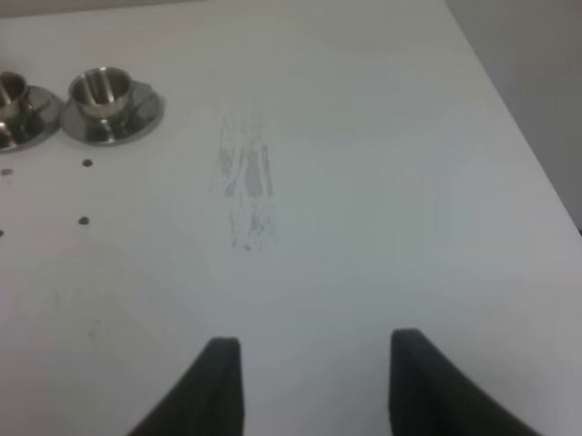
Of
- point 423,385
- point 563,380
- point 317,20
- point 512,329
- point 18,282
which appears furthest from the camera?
point 317,20

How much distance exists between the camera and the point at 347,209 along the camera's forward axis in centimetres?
46.5

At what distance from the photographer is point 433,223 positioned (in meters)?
0.454

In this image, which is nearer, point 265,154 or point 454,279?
point 454,279

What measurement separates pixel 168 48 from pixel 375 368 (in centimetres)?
43.4

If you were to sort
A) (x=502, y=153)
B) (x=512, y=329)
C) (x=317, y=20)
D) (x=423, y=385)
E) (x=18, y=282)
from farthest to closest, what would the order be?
1. (x=317, y=20)
2. (x=502, y=153)
3. (x=18, y=282)
4. (x=512, y=329)
5. (x=423, y=385)

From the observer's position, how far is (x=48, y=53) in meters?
0.620

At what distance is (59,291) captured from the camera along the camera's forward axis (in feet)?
1.348

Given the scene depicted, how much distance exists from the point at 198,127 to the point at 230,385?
0.457 m

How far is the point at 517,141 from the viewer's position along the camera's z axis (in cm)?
51.7

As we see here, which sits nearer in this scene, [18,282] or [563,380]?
[563,380]

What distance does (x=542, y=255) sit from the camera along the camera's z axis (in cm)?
43.2

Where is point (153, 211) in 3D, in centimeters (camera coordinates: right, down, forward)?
(-11.6, -0.5, 46.4)

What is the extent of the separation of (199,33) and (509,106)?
38.3cm

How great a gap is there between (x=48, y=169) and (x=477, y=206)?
0.379m

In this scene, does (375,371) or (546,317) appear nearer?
(375,371)

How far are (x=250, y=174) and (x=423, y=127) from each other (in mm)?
175

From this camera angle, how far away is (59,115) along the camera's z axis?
0.538 m

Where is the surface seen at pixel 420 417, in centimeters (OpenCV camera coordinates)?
(2.2, 3.4, 9.5)

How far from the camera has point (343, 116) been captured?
1.785 ft

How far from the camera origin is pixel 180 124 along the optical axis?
53.9cm

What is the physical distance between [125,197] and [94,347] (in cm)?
14.3

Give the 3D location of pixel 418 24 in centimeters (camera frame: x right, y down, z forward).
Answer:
(14.9, -22.7, 64.9)
